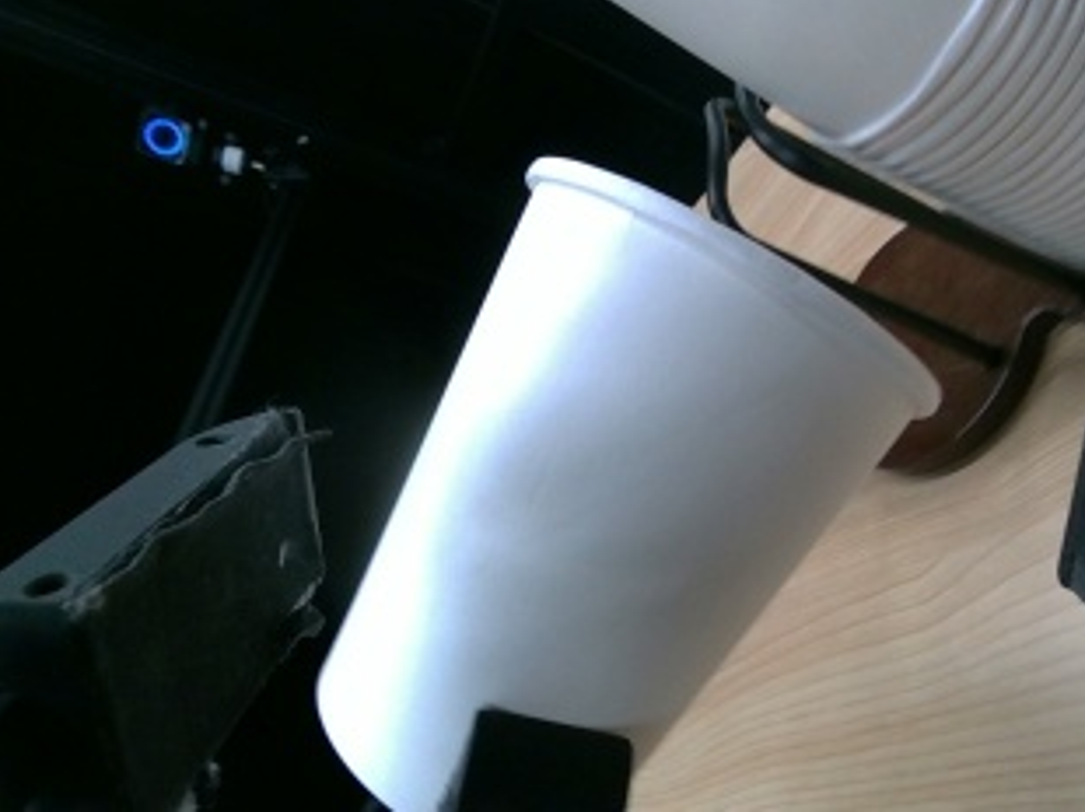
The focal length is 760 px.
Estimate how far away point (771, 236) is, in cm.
46.0
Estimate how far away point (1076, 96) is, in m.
0.176
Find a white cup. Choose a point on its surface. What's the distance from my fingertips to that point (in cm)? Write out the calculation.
Where the fingertips would meet: at (684, 436), depth ≈ 11.2 cm
White cup: at (680, 400), depth ≈ 8.3 cm
Forward = object depth - fingertip depth = 8.3 - 11.2 = -2.9 cm
Right of the fingertips ≈ -0.3 cm
Down from the fingertips ≈ -0.6 cm
Distance = √(forward² + right² + down²) = √((-2.9)² + (-0.3)² + (-0.6)²) = 3.0 cm
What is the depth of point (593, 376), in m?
0.085
